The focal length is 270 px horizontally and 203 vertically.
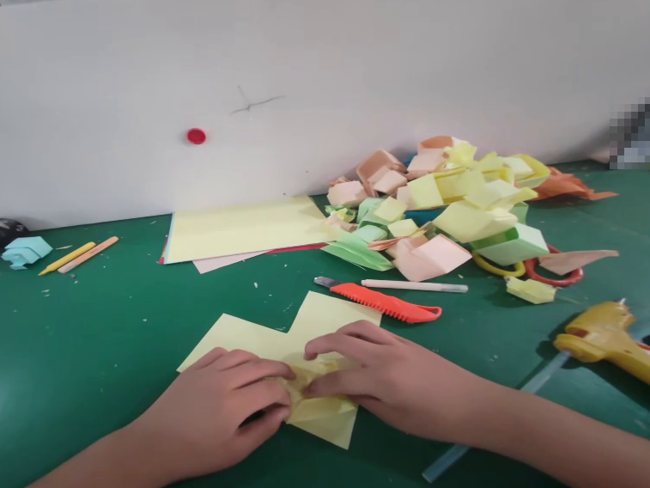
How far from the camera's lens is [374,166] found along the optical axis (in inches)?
22.64

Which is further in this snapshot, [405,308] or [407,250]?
[407,250]

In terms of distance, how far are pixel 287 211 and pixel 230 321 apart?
0.33 metres

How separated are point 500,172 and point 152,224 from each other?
588 mm

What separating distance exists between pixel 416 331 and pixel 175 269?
1.124 feet

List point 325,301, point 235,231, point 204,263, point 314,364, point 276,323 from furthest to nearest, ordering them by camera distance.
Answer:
point 235,231 → point 204,263 → point 325,301 → point 276,323 → point 314,364

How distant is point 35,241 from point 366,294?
0.56 meters

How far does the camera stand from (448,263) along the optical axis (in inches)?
14.58

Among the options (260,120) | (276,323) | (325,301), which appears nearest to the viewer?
(276,323)

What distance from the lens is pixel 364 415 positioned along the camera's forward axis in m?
0.26

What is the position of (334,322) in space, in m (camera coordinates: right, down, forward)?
(0.009, 0.124, 0.337)

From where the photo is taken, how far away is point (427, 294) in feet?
1.28

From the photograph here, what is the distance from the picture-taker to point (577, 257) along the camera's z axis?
17.84 inches

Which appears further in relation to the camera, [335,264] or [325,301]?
[335,264]

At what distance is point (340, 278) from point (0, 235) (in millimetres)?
617

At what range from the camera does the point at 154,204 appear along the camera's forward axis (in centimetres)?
51.6

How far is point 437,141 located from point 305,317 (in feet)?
1.52

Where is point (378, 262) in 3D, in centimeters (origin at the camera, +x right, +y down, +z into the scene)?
(6.8, 3.4, 41.1)

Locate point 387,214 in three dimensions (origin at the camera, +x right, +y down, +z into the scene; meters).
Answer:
(0.085, -0.057, 0.439)

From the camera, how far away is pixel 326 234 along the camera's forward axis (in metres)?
0.49

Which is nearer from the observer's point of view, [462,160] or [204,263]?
[204,263]

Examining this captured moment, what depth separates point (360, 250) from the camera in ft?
1.39

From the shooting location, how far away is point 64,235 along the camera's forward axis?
44.6 centimetres
